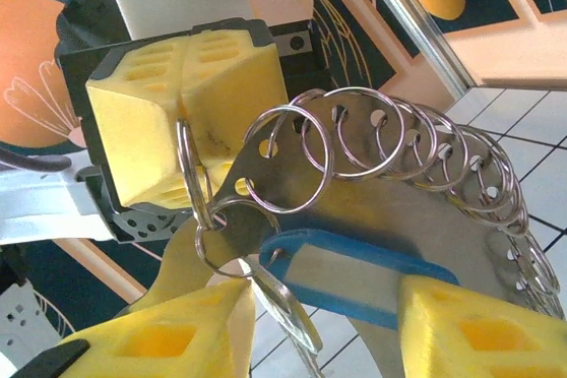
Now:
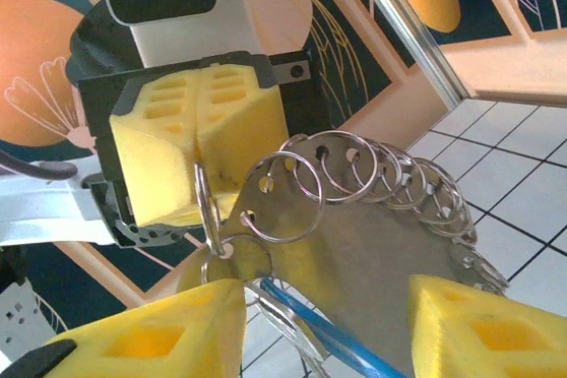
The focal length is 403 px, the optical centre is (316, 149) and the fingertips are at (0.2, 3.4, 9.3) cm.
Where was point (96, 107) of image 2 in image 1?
[76, 79]
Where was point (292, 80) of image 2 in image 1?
[292, 53]
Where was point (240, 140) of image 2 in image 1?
[232, 100]
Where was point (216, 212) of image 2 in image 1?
[207, 184]
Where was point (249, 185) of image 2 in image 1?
[247, 149]
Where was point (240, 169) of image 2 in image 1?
[233, 131]
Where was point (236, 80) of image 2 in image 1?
[228, 42]
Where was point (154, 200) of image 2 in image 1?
[137, 172]
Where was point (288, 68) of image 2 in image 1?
[287, 39]
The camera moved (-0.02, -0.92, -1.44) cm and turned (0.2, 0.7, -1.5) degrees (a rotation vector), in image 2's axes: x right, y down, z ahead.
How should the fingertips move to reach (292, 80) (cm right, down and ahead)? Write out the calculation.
Same point in image 1: (292, 53)
Lens distortion: small
With the camera's turn undone = (292, 53) rotated by (-0.2, -0.7, 1.5) degrees = (290, 54)
Shift in y = 54 - 80 = -26 px
Pixels from centre = 54 - 149 = -95 px
Depth = (focal length · move down - pixels from centre · move ahead) / shift = (403 · (-0.92) - (-95) · (-1.44)) / (-26) = (-370.76 - 136.8) / (-26) = -507.56 / (-26) = 19.5 cm
Right of the camera = (x - centre x) · depth / focal length = (292 - 316) · 19.5 / 403 = -1.2 cm
Down from the camera = (y - centre y) · depth / focal length = (80 - 149) · 19.5 / 403 = -3.3 cm
Offset = (right, down, depth) - fingertips = (-1.2, -3.3, 19.5) - (0.2, 3.4, 9.3) = (-1.4, -6.7, 10.2) cm
Between the fingers? no
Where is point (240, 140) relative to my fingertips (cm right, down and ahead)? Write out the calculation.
Same point in image 1: (232, 100)
Lens distortion: small
With the camera's turn undone = (232, 100) rotated by (-0.2, -0.7, 1.5) degrees = (228, 99)
Shift in y = 99 - 140 = -41 px
Pixels from centre = 99 - 149 = -50 px
Depth = (focal length · move down - pixels from centre · move ahead) / shift = (403 · (-0.92) - (-50) · (-1.44)) / (-41) = (-370.76 - 72) / (-41) = -442.76 / (-41) = 10.8 cm
Right of the camera = (x - centre x) · depth / focal length = (240 - 316) · 10.8 / 403 = -2.0 cm
Down from the camera = (y - centre y) · depth / focal length = (140 - 149) · 10.8 / 403 = -0.2 cm
Offset = (right, down, depth) - fingertips = (-2.0, -0.2, 10.8) - (0.2, 3.4, 9.3) = (-2.2, -3.6, 1.5) cm
Between the fingers? no
